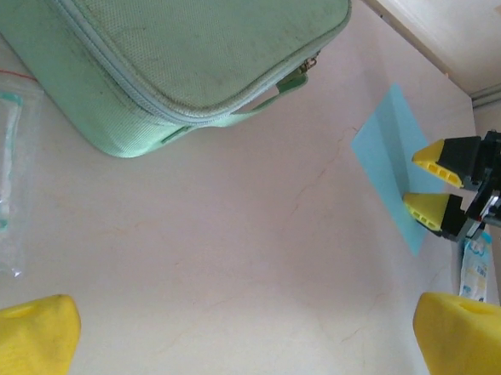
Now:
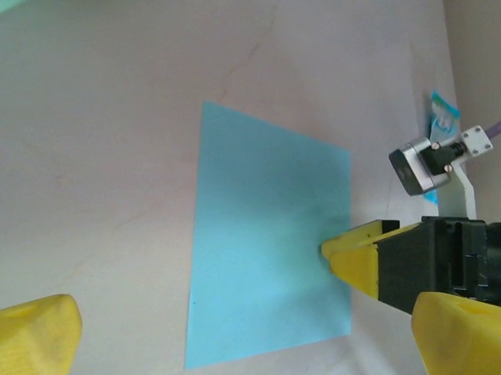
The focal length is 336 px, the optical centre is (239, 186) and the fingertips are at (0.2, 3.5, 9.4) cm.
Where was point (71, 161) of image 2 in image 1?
[186, 251]
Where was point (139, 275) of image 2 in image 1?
[216, 351]
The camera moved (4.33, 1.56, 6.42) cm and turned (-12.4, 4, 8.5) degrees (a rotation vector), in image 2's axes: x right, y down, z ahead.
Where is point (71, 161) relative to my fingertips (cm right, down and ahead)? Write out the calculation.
Match in image 1: (186, 251)
Lens distortion: small
With the camera's turn undone = (186, 251) rotated by (12.4, -4, -8.5) degrees = (168, 187)
Parallax in x = 168 − 71 = 97 px
Pixels from centre = 168 − 239 = -71 px
Depth = (focal length × move right − pixels from centre × move ahead) / parallax = (336 × 4.33 − (-71) × 6.42) / 97 = (1454.88 − (-455.82)) / 97 = 1910.7 / 97 = 19.7 cm
Right of the camera ≈ -10.0 cm
Down from the camera ≈ -1.5 cm
Offset = (right, down, depth) − fingertips = (-10.0, -1.5, 19.7) − (0.2, 3.5, 9.4) = (-10.2, -5.0, 10.3) cm
Would closing now pinch that exact spot? no
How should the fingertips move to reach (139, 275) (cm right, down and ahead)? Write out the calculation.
Match in image 1: (216, 351)
Lens distortion: small
With the camera's turn undone = (216, 351) rotated by (12.4, -4, -8.5) degrees = (213, 272)
Parallax in x = 213 − 139 = 74 px
Pixels from centre = 213 − 239 = -26 px
Depth = (focal length × move right − pixels from centre × move ahead) / parallax = (336 × 4.33 − (-26) × 6.42) / 74 = (1454.88 − (-166.92)) / 74 = 1621.8 / 74 = 21.9 cm
Right of the camera = (x − centre x) × depth / focal length = (139 − 239) × 21.9 / 336 = -6.5 cm
Down from the camera = (y − centre y) × depth / focal length = (275 − 186) × 21.9 / 336 = 5.8 cm
Offset = (right, down, depth) − fingertips = (-6.5, 5.8, 21.9) − (0.2, 3.5, 9.4) = (-6.7, 2.3, 12.5) cm
Would closing now pinch that exact spot? no
